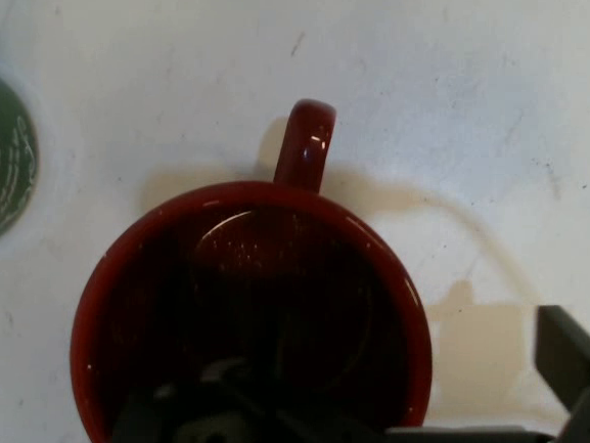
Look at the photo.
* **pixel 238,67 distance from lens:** 25 cm.
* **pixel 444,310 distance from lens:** 25 cm.
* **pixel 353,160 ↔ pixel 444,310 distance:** 7 cm.
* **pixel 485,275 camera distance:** 25 cm.
